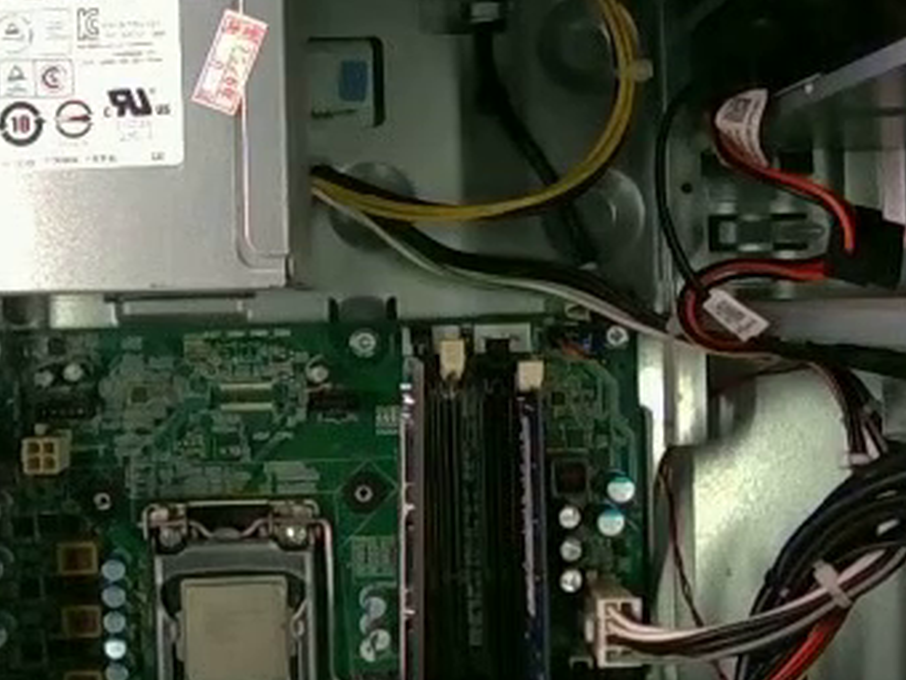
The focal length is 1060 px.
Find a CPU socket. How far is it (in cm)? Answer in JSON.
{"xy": [238, 585], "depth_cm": 29.8}
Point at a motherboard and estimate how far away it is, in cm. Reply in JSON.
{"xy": [121, 556], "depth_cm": 30.2}
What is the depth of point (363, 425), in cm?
30.4
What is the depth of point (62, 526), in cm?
30.3
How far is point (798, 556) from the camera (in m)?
0.26
